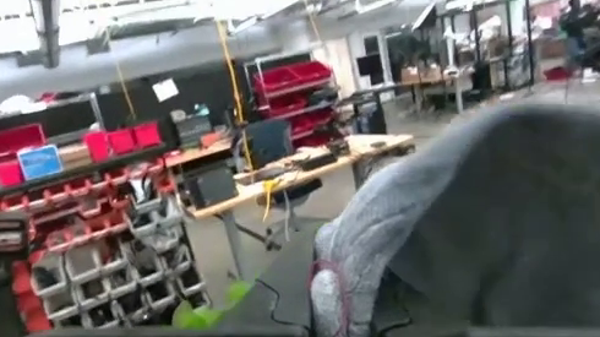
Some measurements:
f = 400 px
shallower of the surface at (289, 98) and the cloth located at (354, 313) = cloth located at (354, 313)
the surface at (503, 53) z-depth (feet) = 18.7
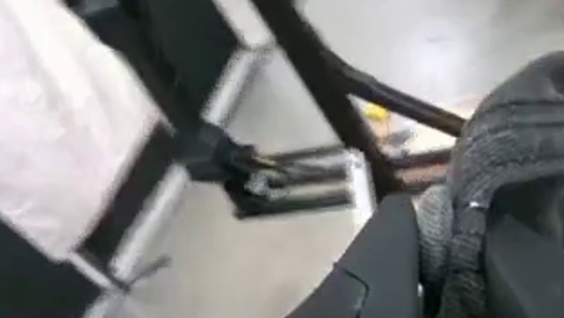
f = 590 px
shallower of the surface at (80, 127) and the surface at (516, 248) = surface at (516, 248)
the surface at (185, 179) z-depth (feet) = 9.7
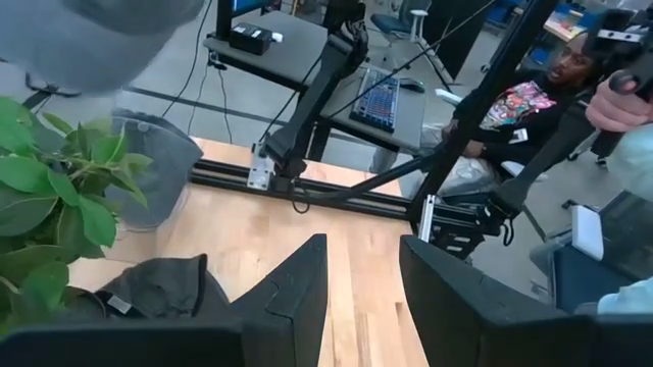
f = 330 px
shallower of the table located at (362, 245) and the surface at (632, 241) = table located at (362, 245)
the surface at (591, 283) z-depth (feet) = 4.3
